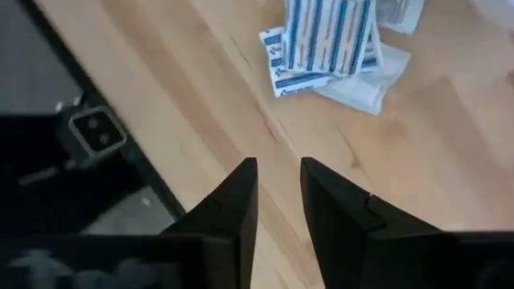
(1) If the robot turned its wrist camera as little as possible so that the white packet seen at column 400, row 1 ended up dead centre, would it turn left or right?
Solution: right
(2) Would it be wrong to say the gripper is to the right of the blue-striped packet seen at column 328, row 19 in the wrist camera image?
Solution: yes
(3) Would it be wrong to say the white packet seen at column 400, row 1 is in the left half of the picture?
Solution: yes
